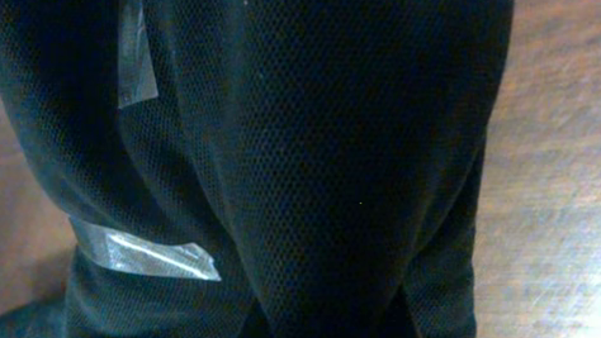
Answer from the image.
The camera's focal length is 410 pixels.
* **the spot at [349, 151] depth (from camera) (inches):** 3.0
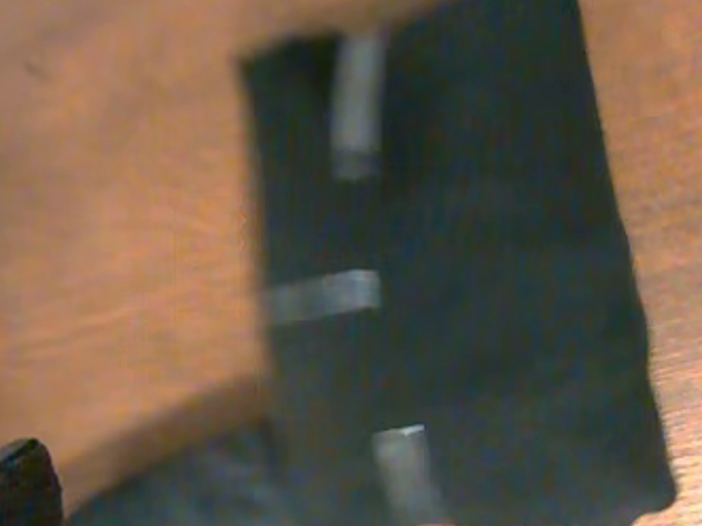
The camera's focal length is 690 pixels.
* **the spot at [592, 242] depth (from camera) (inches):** 8.1
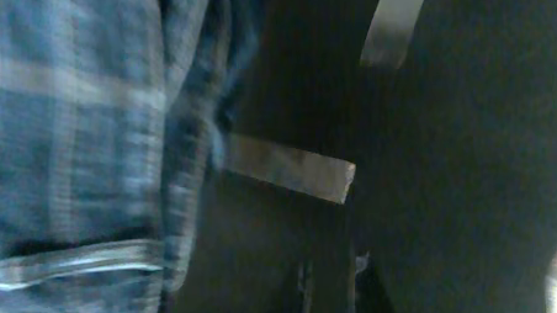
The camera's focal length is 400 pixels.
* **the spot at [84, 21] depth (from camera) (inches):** 6.5
